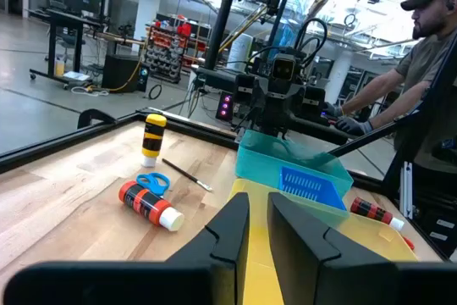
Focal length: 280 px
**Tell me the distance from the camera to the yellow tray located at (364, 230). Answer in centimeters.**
Around 41.8 centimetres.

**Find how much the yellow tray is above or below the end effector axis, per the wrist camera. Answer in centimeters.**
19.5 centimetres down.

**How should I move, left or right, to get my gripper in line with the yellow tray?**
My answer: right.

